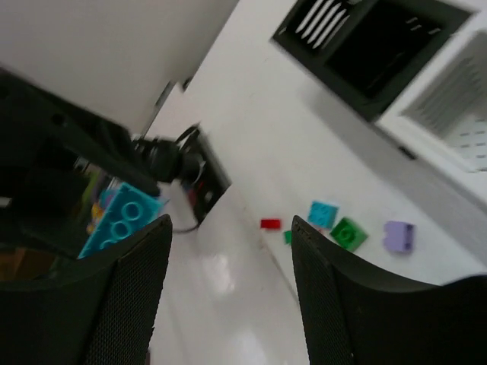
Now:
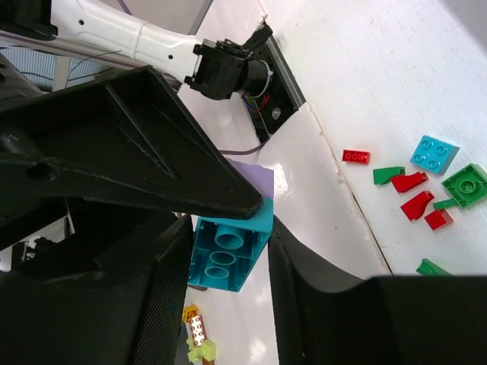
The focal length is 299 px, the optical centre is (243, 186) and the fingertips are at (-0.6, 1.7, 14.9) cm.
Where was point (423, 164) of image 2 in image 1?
[315, 222]
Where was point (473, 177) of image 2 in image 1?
[347, 227]
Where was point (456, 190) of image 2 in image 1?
[339, 238]
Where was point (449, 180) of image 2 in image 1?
[333, 231]
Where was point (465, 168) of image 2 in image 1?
[340, 221]
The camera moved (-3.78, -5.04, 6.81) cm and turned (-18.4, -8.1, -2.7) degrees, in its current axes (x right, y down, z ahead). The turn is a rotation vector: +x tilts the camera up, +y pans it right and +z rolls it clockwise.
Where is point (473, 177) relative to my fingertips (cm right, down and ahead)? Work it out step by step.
Match in image 1: (347, 227)
Lens distortion: small
With the camera's turn undone = (347, 227) rotated by (18.4, 8.1, 2.7) degrees = (398, 136)
Shift in x = 398 - 473 = -75 px
Pixels from centre = 398 - 243 = 155 px
Depth = (focal length × move right - pixels from centre × move ahead) / shift = (299 × (-3.78) - 155 × 6.81) / (-75) = (-1130.22 - 1055.55) / (-75) = -2185.77 / (-75) = 29.1 cm
Right of the camera ≈ 22.7 cm
Down from the camera ≈ -0.9 cm
Offset = (right, down, depth) - fingertips = (22.7, -0.9, 29.1) - (-0.6, 1.7, 14.9) = (23.3, -2.6, 14.2) cm
Between the fingers? no
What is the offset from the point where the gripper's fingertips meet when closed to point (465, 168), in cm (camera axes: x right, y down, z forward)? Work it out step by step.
Match in image 1: (340, 221)
Lens distortion: small
With the camera's turn undone = (340, 221) rotated by (18.4, 8.1, 2.7) degrees = (392, 129)
Shift in x = 392 - 465 = -73 px
Pixels from centre = 392 - 243 = 149 px
Depth = (focal length × move right - pixels from centre × move ahead) / shift = (299 × (-3.78) - 149 × 6.81) / (-73) = (-1130.22 - 1014.69) / (-73) = -2144.91 / (-73) = 29.4 cm
Right of the camera ≈ 22.1 cm
Down from the camera ≈ -1.8 cm
Offset = (right, down, depth) - fingertips = (22.1, -1.8, 29.4) - (-0.6, 1.7, 14.9) = (22.7, -3.5, 14.5) cm
Between the fingers? no
